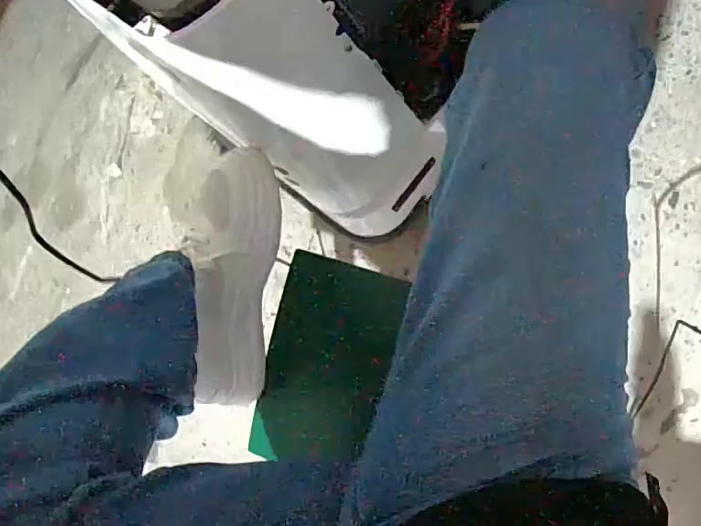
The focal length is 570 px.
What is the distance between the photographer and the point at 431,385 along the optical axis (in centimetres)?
39.0

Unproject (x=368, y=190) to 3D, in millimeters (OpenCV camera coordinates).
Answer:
(19, -94, 750)

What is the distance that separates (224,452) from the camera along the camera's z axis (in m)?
1.011

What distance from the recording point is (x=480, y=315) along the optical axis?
1.264ft

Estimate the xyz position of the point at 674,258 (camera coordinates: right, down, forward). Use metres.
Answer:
(0.476, -0.020, 0.749)

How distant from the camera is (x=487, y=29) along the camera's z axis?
0.448 meters

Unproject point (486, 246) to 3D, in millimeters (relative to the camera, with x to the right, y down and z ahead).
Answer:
(94, -12, 390)

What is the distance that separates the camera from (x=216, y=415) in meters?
1.008

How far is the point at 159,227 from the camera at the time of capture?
43.82 inches

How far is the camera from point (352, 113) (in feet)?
1.925

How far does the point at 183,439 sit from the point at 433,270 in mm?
779

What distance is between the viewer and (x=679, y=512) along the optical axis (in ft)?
2.261

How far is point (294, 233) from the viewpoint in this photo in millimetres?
984
